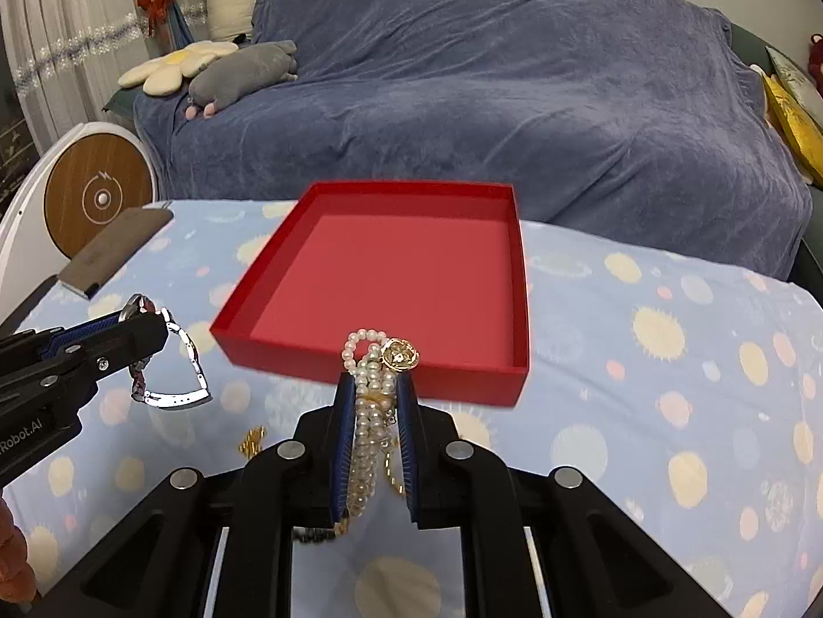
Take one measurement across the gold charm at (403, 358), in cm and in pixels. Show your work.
Physical size ≈ 1.4 cm
Edge pixels: (384, 344), (414, 367)
Size in the image = √((414 − 384)² + (367 − 344)²) = 38 px
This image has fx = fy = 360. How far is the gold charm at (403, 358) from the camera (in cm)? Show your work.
Depth = focal length × physical size / size in the image = 360 × 1.4 / 38 = 13.3 cm
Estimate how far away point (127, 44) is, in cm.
102.1
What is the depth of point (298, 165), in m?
0.918
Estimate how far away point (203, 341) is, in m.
0.318
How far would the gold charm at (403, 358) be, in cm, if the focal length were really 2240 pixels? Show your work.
Depth = focal length × physical size / size in the image = 2240 × 1.4 / 38 = 82.5 cm
